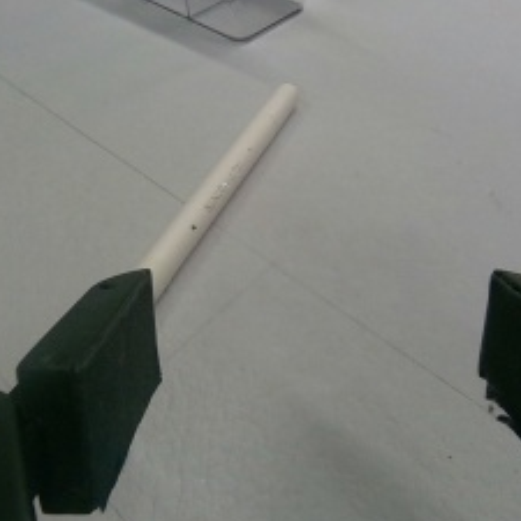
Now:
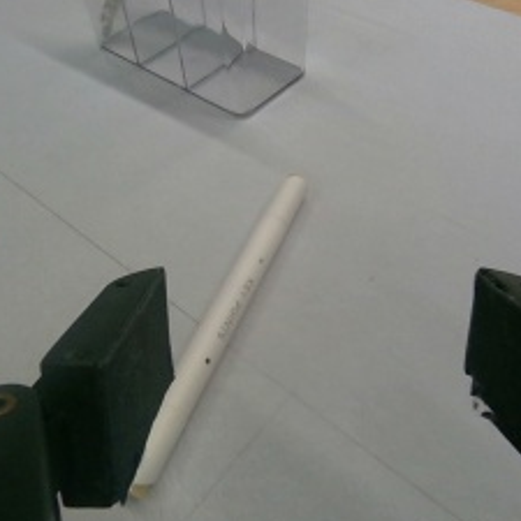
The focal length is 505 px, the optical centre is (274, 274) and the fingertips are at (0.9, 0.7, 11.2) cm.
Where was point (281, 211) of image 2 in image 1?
[273, 111]
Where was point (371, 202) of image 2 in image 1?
[360, 112]
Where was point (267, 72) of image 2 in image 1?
[266, 6]
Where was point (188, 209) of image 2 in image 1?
[183, 113]
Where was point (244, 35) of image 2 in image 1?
out of view
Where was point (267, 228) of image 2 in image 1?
[258, 124]
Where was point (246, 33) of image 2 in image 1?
out of view
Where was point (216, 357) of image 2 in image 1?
[203, 226]
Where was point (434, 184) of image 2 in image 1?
[423, 100]
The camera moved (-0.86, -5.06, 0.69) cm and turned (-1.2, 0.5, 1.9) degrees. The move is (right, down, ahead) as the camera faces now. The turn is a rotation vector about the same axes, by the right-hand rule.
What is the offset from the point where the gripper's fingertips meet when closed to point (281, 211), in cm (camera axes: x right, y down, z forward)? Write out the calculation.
Match in image 1: (273, 111)
Lens distortion: small
Without the rotation = (273, 111) rotated by (1.2, -0.5, -1.9) degrees = (263, 99)
Parallax in y = 99 - 211 = -112 px
Pixels from centre = 99 - 274 = -175 px
Depth = (focal length * move down - pixels from centre * move ahead) / parallax = (505 * (-5.06) - (-175) * 0.69) / (-112) = (-2555.3 - (-120.75)) / (-112) = -2434.55 / (-112) = 21.7 cm
Right of the camera = (x - centre x) * depth / focal length = (281 - 274) * 21.7 / 505 = 0.3 cm
Down from the camera = (y - centre y) * depth / focal length = (211 - 274) * 21.7 / 505 = -2.7 cm
Offset = (right, down, depth) - fingertips = (0.3, -2.7, 21.7) - (0.9, 0.7, 11.2) = (-0.6, -3.4, 10.5) cm
Is that point where the fingertips would close? no
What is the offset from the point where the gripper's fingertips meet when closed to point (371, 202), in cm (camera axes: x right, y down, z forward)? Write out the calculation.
Match in image 1: (360, 112)
Lens distortion: small
Without the rotation = (360, 112) rotated by (1.2, -0.5, -1.9) degrees = (350, 98)
Parallax in y = 98 - 202 = -104 px
Pixels from centre = 98 - 274 = -176 px
Depth = (focal length * move down - pixels from centre * move ahead) / parallax = (505 * (-5.06) - (-176) * 0.69) / (-104) = (-2555.3 - (-121.44)) / (-104) = -2433.86 / (-104) = 23.4 cm
Right of the camera = (x - centre x) * depth / focal length = (371 - 274) * 23.4 / 505 = 4.5 cm
Down from the camera = (y - centre y) * depth / focal length = (202 - 274) * 23.4 / 505 = -3.3 cm
Offset = (right, down, depth) - fingertips = (4.5, -3.3, 23.4) - (0.9, 0.7, 11.2) = (3.6, -4.0, 12.2) cm
Is that point where the fingertips would close? no
